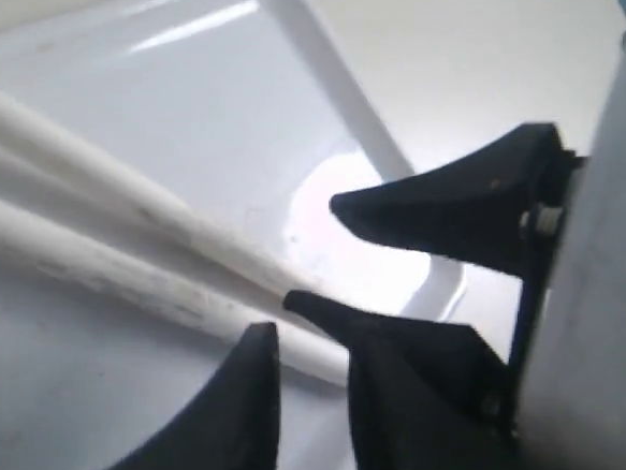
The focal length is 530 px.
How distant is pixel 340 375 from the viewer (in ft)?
0.752

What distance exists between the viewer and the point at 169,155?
0.213 metres

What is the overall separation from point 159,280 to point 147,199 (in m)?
0.036

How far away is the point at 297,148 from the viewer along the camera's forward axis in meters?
0.260

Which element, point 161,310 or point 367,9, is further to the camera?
point 367,9

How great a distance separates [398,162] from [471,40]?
174 mm

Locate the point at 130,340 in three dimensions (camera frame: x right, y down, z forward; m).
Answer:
(-0.063, 0.036, 0.184)

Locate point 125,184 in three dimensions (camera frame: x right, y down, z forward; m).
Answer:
(-0.070, -0.019, 0.197)

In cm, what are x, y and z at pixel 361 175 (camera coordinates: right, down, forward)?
(2.6, -3.2, 28.3)

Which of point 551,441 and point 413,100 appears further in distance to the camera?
point 413,100

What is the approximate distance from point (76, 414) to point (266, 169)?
127 mm

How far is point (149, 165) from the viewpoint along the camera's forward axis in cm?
20.6

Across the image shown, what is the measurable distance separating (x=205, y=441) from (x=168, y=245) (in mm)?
132

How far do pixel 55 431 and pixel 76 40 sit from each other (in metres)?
0.140

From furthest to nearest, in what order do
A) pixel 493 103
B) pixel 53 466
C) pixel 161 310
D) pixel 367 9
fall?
pixel 493 103
pixel 367 9
pixel 161 310
pixel 53 466

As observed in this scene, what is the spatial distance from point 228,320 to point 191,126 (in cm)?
8.5

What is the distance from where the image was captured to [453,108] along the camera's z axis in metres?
0.369

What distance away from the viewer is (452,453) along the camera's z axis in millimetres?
70

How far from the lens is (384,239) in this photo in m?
0.159

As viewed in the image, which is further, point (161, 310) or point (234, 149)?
point (234, 149)

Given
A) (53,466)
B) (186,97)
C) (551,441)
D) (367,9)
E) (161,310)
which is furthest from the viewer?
(367,9)

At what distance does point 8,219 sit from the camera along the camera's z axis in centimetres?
15.6

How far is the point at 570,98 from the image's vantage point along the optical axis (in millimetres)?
510
